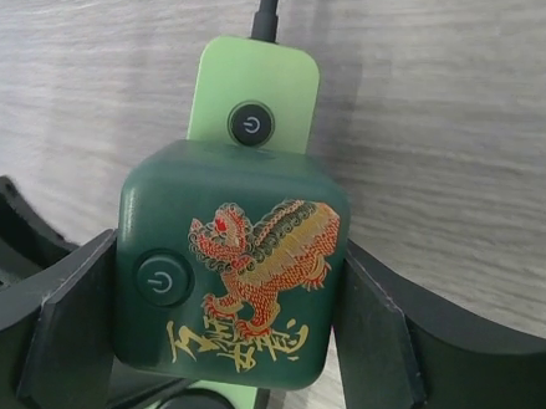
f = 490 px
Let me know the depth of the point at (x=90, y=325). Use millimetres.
107 millimetres.
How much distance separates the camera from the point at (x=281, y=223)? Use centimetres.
11 centimetres.
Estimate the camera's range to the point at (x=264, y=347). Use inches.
4 inches.
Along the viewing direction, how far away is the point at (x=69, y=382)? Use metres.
0.09 metres.
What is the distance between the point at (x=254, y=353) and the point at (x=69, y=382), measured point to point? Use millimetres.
41 millimetres.
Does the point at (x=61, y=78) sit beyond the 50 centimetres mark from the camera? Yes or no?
No.
